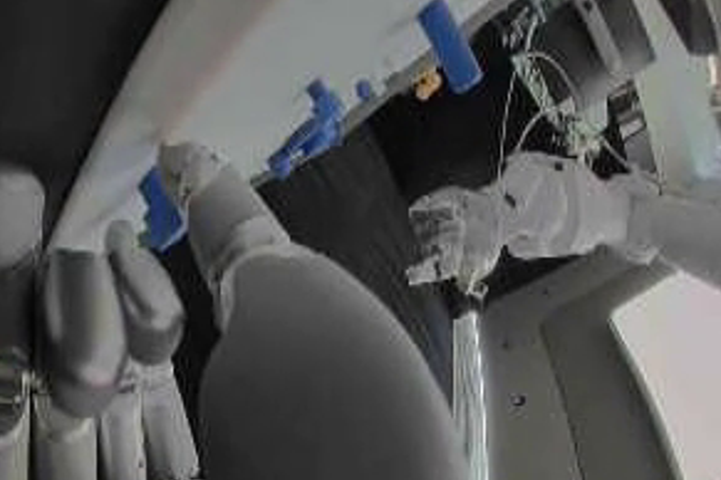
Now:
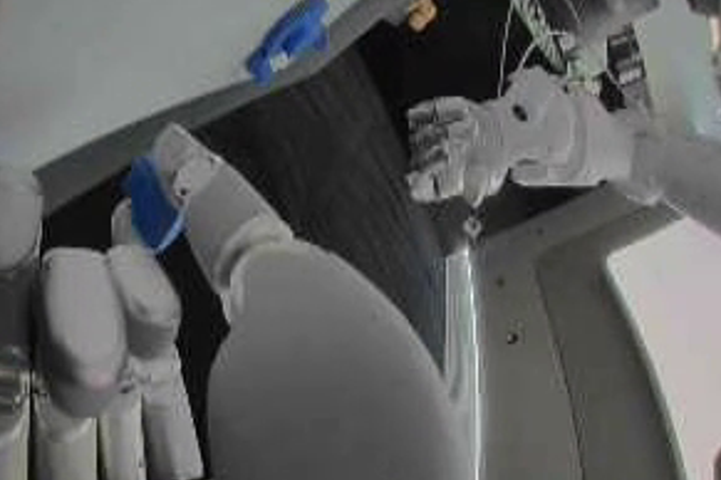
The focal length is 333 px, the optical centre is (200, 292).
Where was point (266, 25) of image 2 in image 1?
[288, 133]
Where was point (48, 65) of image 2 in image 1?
[124, 190]
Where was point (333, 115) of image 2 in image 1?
[343, 185]
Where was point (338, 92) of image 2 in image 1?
[348, 163]
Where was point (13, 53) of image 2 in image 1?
[103, 185]
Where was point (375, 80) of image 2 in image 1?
[383, 149]
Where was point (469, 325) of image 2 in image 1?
[476, 389]
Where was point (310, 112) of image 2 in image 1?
[321, 183]
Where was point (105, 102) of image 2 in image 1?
hidden
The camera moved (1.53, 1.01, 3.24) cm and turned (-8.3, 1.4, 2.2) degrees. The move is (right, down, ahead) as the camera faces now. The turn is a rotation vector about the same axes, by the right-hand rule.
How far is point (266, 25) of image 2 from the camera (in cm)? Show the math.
Match in image 1: (288, 133)
Lens distortion: too large to triangulate
Depth by eye ≈ 20.9 cm
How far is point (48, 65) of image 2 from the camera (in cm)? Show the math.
Match in image 1: (124, 190)
Lens distortion: too large to triangulate
Depth by eye ≈ 9.9 cm
